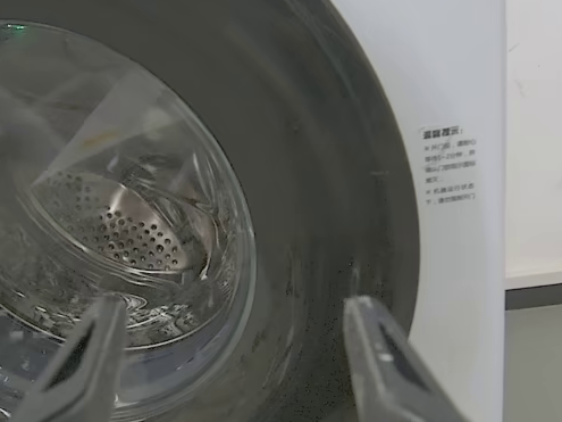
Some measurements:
- the point at 287,18 distance to camera: 28.7 centimetres.
- the point at 333,208 distance to camera: 32.6 centimetres.
- the point at 441,147 distance to camera: 34.1 centimetres.
- the point at 366,9 distance to camera: 31.6 centimetres.
